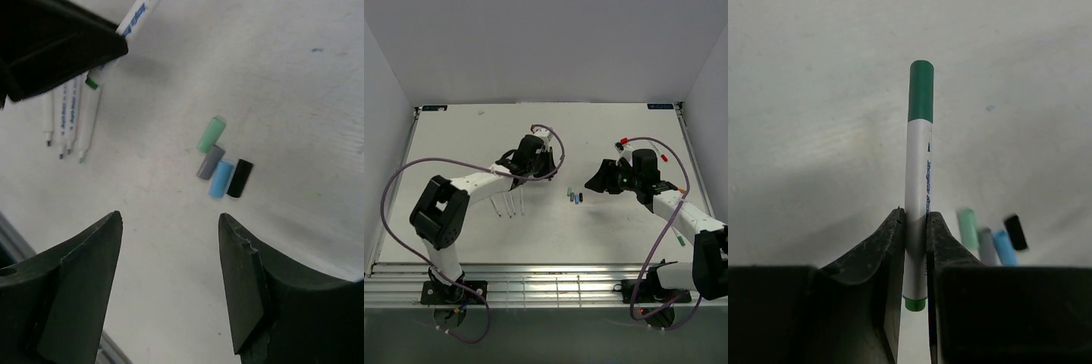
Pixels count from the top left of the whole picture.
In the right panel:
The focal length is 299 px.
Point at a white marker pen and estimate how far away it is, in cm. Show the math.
Pixel: (918, 171)
Endpoints: (913, 311), (922, 60)
Size in pixels = √((922 - 913)² + (311 - 60)²) = 251 px
Physical size ≈ 12.0 cm
Depth = focal length · physical size / size in pixels = 299 · 12.0 / 251 = 14.3 cm
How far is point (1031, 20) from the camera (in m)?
0.259
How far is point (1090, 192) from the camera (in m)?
0.289
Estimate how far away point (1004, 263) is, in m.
0.253
